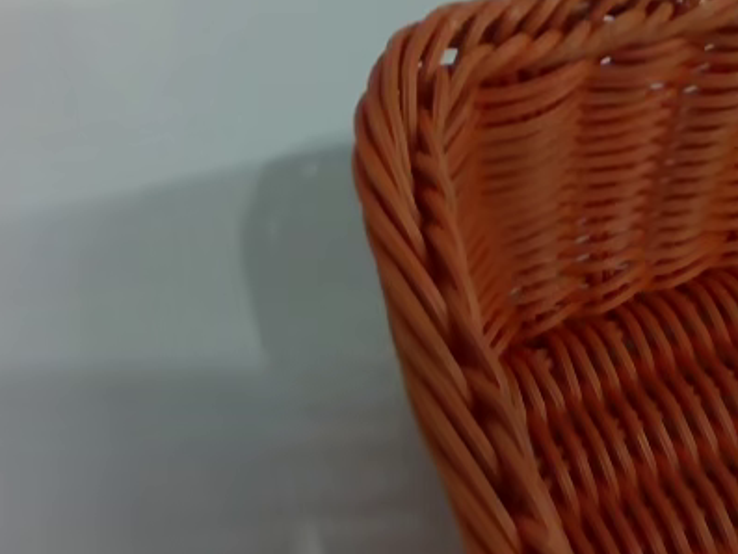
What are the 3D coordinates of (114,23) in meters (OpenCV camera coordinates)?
(-0.068, -0.067, 0.306)

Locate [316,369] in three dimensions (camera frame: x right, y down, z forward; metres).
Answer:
(-0.012, 0.022, 0.270)

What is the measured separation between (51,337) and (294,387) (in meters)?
0.057

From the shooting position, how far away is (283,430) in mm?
261

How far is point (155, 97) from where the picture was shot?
0.297 m

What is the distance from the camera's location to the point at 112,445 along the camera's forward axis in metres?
0.252

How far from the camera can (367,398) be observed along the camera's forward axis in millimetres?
268

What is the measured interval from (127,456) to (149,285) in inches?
1.70

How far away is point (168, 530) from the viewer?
24.6cm

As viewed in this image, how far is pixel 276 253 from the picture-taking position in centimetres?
28.2

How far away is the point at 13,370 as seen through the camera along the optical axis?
25.7cm

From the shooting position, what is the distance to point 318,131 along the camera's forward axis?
30.1 centimetres

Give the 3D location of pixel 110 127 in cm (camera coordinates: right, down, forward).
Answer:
(-6.6, -3.8, 29.0)

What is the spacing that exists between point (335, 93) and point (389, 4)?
36 millimetres

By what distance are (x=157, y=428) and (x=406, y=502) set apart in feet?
0.195

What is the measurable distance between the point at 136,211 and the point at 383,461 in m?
0.087

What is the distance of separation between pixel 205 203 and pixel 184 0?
2.52 inches

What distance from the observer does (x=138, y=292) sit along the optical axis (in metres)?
0.271
